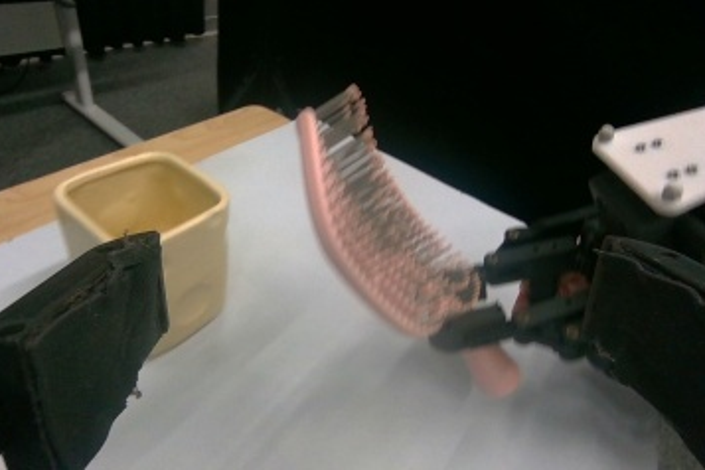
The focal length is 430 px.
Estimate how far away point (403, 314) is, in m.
0.183
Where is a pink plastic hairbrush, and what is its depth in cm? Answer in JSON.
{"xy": [413, 277], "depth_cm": 20.1}
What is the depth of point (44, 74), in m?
1.821
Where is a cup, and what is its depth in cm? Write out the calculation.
Pixel: (149, 192)
Edge pixels: (103, 167), (218, 310)
Apparent size = √((218 - 103)² + (310 - 167)²) = 184 px
True size ≈ 12.6 cm
Distance = focal length × true size / apparent size = 430 × 12.6 / 184 = 29.4 cm
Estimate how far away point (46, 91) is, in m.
1.719
